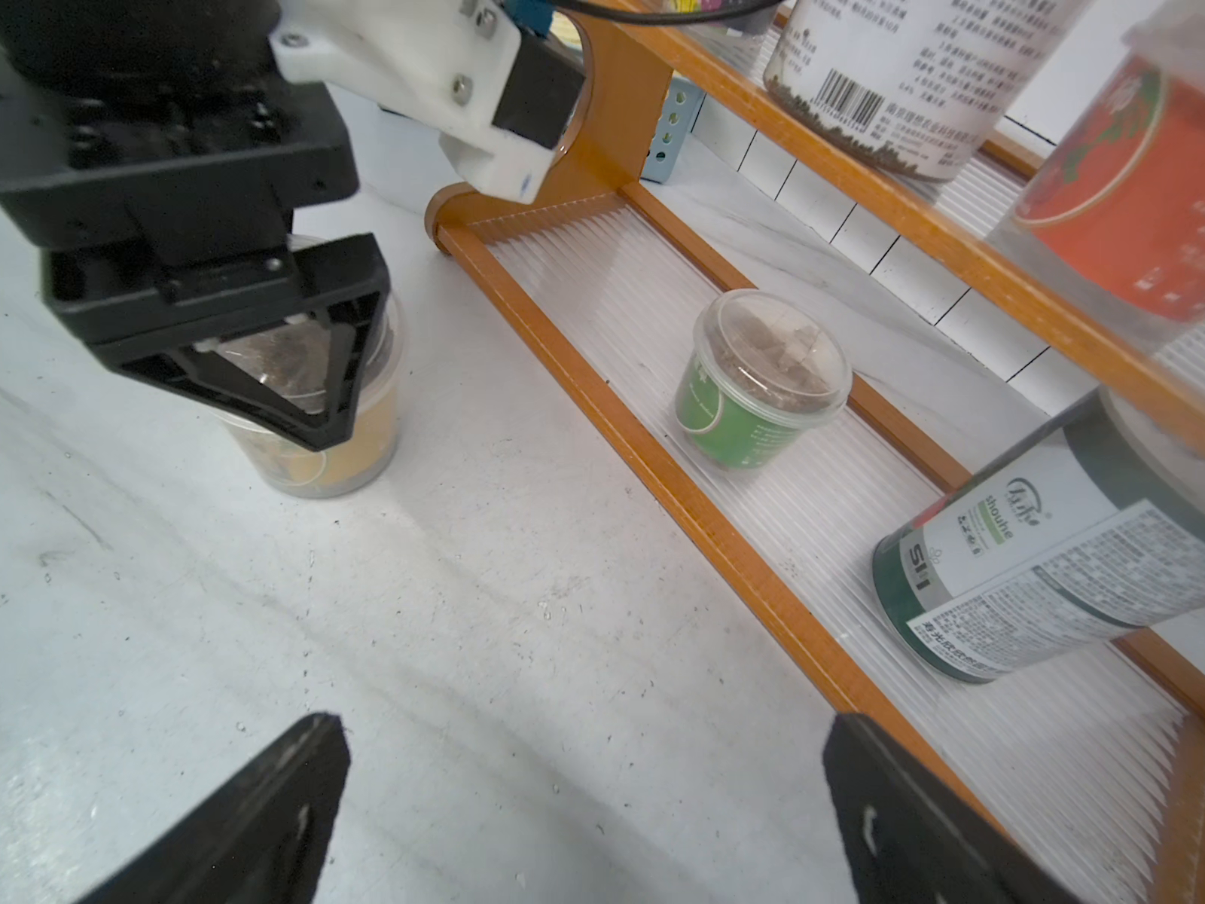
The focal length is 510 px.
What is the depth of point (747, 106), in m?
0.192
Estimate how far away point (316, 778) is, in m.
0.086
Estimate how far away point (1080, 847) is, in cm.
22.2
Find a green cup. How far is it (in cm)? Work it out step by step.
Location: (769, 374)
Endpoints: (678, 423), (821, 328)
Apparent size = sqrt((821 - 678)^2 + (423 - 328)^2) = 172 px
Actual size ≈ 8.5 cm
Distance from the camera = focal length * actual size / apparent size = 510 * 8.5 / 172 = 25.2 cm
